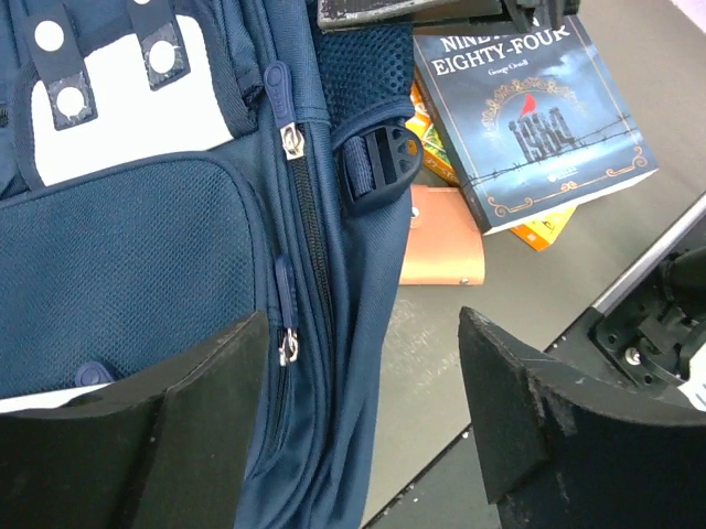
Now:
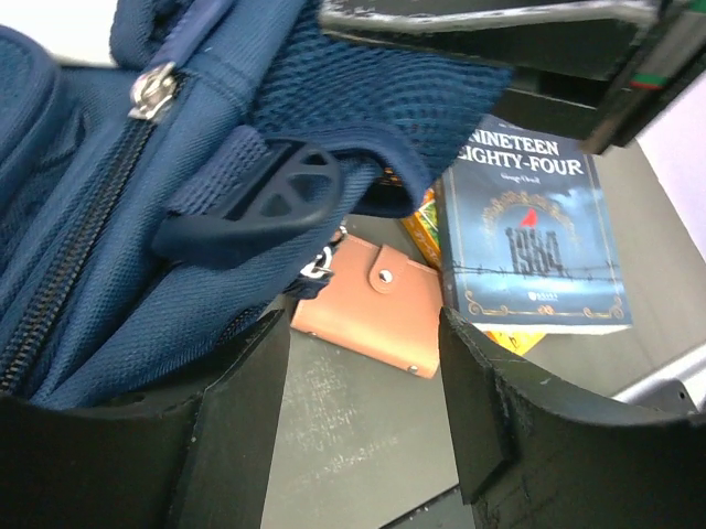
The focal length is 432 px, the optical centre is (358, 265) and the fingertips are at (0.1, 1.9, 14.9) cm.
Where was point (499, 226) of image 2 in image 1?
[500, 124]
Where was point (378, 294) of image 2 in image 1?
[412, 230]
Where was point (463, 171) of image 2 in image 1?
[450, 85]
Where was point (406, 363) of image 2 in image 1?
[456, 278]
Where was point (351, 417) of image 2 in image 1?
[426, 338]
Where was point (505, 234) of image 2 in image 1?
[509, 129]
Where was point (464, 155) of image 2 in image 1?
[446, 69]
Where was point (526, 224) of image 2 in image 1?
[527, 111]
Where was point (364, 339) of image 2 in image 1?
[414, 273]
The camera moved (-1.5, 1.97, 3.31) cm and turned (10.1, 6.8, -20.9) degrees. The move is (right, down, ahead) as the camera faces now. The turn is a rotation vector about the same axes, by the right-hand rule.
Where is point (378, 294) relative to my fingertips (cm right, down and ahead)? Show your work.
Match in image 1: (412, 230)
Lens distortion: small
With the camera's turn undone = (412, 230) rotated by (-10.1, -6.8, 20.9) degrees = (357, 317)
Parallax in y = 317 − 294 = 23 px
Pixels from centre = 317 − 265 = 52 px
Depth = (focal length × move down − pixels from centre × move ahead) / parallax = (432 × 1.97 − 52 × 3.31) / 23 = (851.04 − 172.12) / 23 = 678.92 / 23 = 29.5 cm
Right of the camera = (x − centre x) × depth / focal length = (378 − 358) × 29.5 / 432 = 1.4 cm
Down from the camera = (y − centre y) × depth / focal length = (294 − 265) × 29.5 / 432 = 2.0 cm
From the fingertips = (right, down, depth) − fingertips = (1.4, 2.0, 29.5) − (0.1, 1.9, 14.9) = (1.3, 0.1, 14.6) cm
Would the fingertips close on that exact spot? no
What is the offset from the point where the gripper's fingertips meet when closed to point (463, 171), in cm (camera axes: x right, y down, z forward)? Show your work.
Match in image 1: (450, 85)
Lens distortion: small
With the camera's turn undone = (450, 85) rotated by (-10.1, -6.8, 20.9) degrees = (436, 203)
Parallax in y = 203 − 171 = 32 px
Pixels from centre = 203 − 265 = -62 px
Depth = (focal length × move down − pixels from centre × move ahead) / parallax = (432 × 1.97 − (-62) × 3.31) / 32 = (851.04 − (-205.22)) / 32 = 1056.26 / 32 = 33.0 cm
Right of the camera = (x − centre x) × depth / focal length = (463 − 358) × 33.0 / 432 = 8.0 cm
Down from the camera = (y − centre y) × depth / focal length = (171 − 265) × 33.0 / 432 = -7.2 cm
From the fingertips = (right, down, depth) − fingertips = (8.0, -7.2, 33.0) − (0.1, 1.9, 14.9) = (7.9, -9.1, 18.1) cm
Would the fingertips close on that exact spot? no
